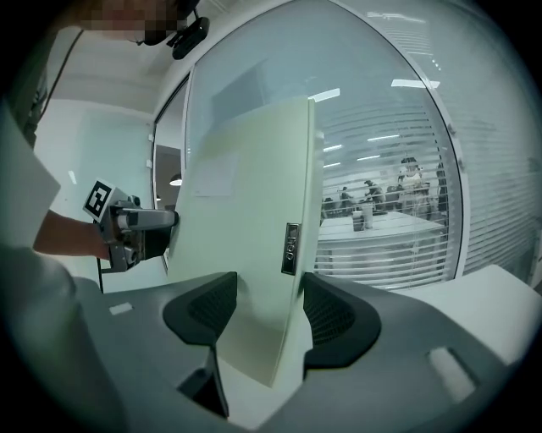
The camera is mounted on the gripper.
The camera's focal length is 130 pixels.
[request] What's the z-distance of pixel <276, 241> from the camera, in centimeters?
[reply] 9.5 centimeters
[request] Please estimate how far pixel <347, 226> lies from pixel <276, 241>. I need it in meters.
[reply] 0.285 meters
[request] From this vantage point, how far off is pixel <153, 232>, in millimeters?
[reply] 176 millimeters
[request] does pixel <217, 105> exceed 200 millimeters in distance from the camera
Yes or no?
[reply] yes
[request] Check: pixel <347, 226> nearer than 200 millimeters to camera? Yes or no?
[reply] no
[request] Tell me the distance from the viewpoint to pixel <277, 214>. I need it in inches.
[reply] 3.8 inches
